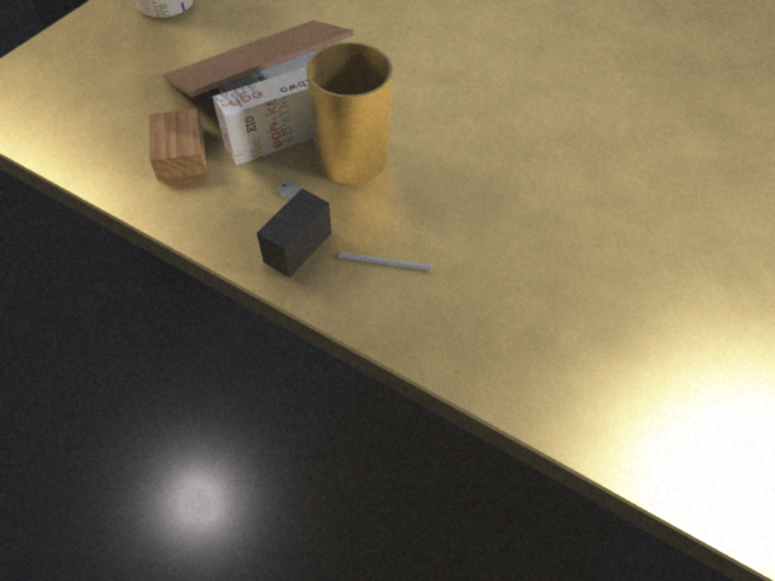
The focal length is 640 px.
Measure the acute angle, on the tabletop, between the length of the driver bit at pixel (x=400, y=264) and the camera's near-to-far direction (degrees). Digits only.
83
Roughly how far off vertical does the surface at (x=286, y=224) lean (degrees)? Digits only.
90
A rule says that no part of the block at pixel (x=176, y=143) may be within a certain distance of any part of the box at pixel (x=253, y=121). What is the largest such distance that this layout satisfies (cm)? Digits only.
1.9
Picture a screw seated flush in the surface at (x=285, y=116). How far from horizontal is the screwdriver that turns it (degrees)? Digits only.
0
